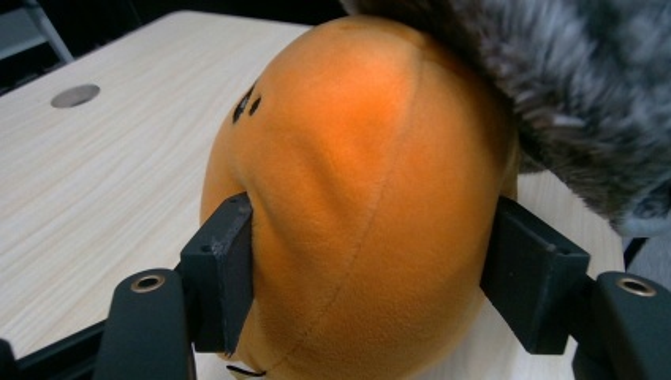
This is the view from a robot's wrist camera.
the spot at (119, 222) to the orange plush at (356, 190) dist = 24.2cm
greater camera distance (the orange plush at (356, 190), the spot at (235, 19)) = the spot at (235, 19)
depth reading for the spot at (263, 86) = 8.6cm
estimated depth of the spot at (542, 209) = 23.5cm
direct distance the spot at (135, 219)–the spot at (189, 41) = 31.4cm
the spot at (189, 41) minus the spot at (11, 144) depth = 14.1cm
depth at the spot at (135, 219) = 24.9cm
